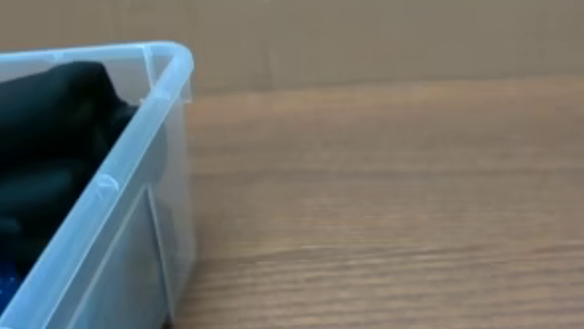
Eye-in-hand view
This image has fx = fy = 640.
Estimate how far from the lens pixel [92, 260] is. Reply in plain English. Its depth is about 22.7 cm.
At what distance from the camera does pixel [339, 288] appear? Reply in plain English. 38.3 cm, roughly.
Of pixel [410, 224] and pixel [351, 84], is the latter farther from the camera? Write 1 for yes and 0 for no. 1
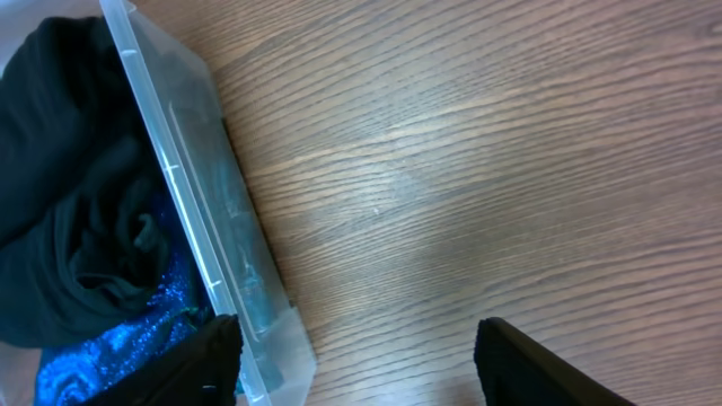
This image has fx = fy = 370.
Estimate how far from the lens pixel [494, 87] is. Reply in plain English. Its depth is about 32.3 cm.
At what distance from the camera does pixel [592, 90] appear? Reply in plain English. 30.8 cm, roughly.
Of pixel [245, 351] and pixel [348, 31], is the latter farther from the camera? Write 1 for yes and 0 for no. 1
